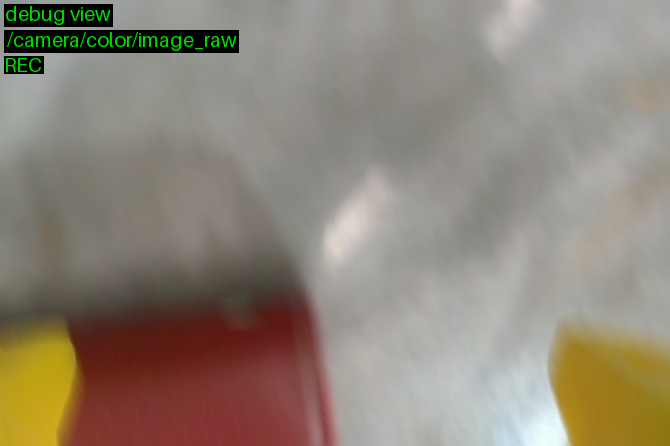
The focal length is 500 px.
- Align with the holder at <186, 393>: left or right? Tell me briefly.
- Going by the photo, left.
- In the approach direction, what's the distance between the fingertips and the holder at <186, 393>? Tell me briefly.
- 0.005 m.
